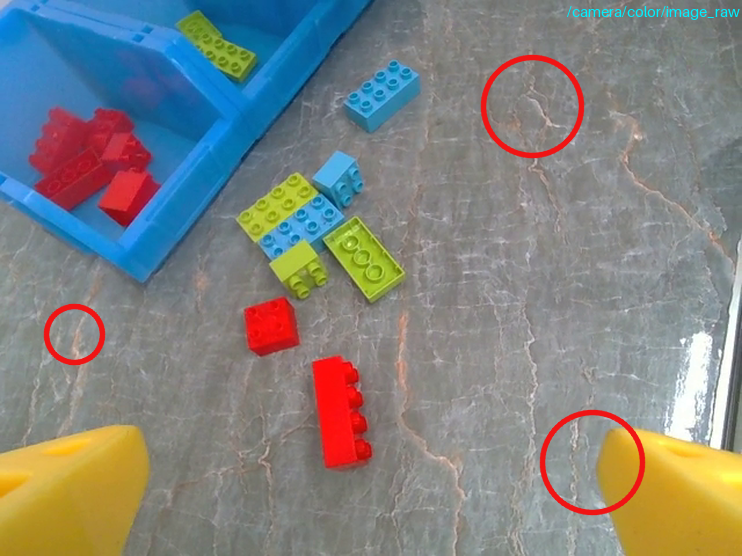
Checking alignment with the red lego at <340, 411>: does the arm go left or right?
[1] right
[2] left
2
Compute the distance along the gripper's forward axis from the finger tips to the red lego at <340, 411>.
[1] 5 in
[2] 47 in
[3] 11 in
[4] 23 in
1
